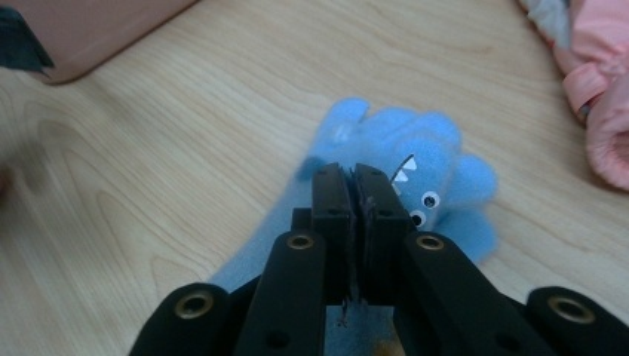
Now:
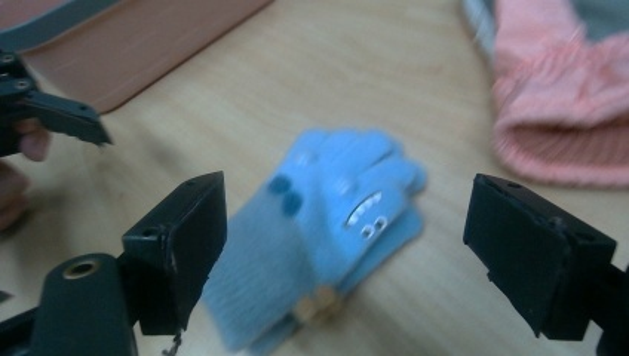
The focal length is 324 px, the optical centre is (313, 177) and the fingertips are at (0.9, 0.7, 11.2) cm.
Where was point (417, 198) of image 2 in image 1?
[487, 203]
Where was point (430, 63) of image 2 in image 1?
[475, 42]
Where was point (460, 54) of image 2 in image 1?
[510, 33]
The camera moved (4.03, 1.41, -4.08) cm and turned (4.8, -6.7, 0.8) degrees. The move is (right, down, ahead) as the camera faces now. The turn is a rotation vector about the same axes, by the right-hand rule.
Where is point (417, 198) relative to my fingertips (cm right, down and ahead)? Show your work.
Match in image 1: (487, 203)
Lens distortion: small
Without the rotation = (487, 203) rotated by (-4.8, 6.7, -0.8) degrees = (542, 231)
Parallax in x = 542 − 417 = 125 px
Pixels from centre = 542 − 313 = 229 px
Depth = (focal length × move right − pixels from centre × move ahead) / parallax = (324 × 4.03 − 229 × (-4.08)) / 125 = (1305.72 − (-934.32)) / 125 = 2240.04 / 125 = 17.9 cm
Right of the camera = (x − centre x) × depth / focal length = (417 − 313) × 17.9 / 324 = 5.7 cm
Down from the camera = (y − centre y) × depth / focal length = (198 − 177) × 17.9 / 324 = 1.2 cm
Offset = (right, down, depth) − fingertips = (5.7, 1.2, 17.9) − (0.9, 0.7, 11.2) = (4.8, 0.5, 6.7) cm
Would closing now pinch that exact spot? no
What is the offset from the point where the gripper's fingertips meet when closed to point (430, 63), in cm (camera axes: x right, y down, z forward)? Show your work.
Match in image 1: (475, 42)
Lens distortion: small
Without the rotation = (475, 42) rotated by (-4.8, 6.7, -0.8) degrees = (517, 62)
Parallax in x = 517 − 430 = 87 px
Pixels from centre = 517 − 313 = 204 px
Depth = (focal length × move right − pixels from centre × move ahead) / parallax = (324 × 4.03 − 204 × (-4.08)) / 87 = (1305.72 − (-832.32)) / 87 = 2138.04 / 87 = 24.6 cm
Right of the camera ≈ 9.0 cm
Down from the camera ≈ -8.8 cm
Offset = (right, down, depth) − fingertips = (9.0, -8.8, 24.6) − (0.9, 0.7, 11.2) = (8.1, -9.5, 13.4) cm
Would closing now pinch that exact spot? no
